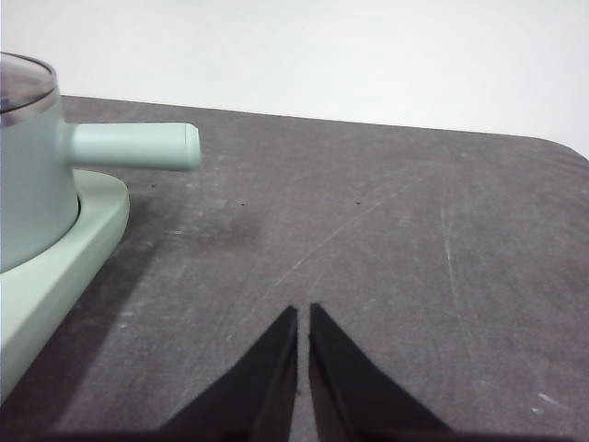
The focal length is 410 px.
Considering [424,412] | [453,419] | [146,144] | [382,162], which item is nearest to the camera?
[424,412]

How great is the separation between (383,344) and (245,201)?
0.223 metres

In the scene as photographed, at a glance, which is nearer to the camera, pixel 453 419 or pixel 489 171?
pixel 453 419

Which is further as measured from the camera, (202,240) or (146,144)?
(202,240)

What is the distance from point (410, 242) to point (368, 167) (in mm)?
178

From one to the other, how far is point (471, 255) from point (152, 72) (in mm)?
573

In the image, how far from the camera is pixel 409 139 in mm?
660

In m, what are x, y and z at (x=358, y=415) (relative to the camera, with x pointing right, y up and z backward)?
(0.009, -0.033, -0.070)

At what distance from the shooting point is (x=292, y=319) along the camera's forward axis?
113 mm

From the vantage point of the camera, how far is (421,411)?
0.234 ft

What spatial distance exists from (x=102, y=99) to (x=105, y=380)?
1.893 feet

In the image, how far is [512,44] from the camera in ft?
2.109

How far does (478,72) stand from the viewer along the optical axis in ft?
2.185

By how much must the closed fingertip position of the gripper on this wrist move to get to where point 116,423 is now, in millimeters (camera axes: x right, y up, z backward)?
(-100, -79, -100)

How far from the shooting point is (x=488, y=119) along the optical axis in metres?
0.702

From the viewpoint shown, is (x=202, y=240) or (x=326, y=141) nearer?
(x=202, y=240)

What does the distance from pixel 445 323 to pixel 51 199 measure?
0.280 meters

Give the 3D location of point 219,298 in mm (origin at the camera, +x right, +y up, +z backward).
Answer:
(-62, -60, -312)

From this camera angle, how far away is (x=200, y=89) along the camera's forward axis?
697mm

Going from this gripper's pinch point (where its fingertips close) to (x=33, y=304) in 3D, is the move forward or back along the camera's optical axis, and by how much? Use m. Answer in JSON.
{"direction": "forward", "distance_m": 0.095}

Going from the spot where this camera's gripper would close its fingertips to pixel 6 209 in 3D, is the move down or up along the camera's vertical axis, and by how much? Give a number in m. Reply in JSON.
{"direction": "up", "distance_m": 0.035}

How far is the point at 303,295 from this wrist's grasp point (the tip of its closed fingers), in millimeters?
203

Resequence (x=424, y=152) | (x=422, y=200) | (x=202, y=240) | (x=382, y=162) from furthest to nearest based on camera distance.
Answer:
(x=424, y=152) > (x=382, y=162) > (x=422, y=200) > (x=202, y=240)

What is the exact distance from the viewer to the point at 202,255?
1.166 ft

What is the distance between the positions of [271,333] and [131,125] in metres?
0.218

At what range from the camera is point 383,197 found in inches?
18.83

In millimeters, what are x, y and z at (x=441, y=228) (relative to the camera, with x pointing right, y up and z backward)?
(144, -9, -429)
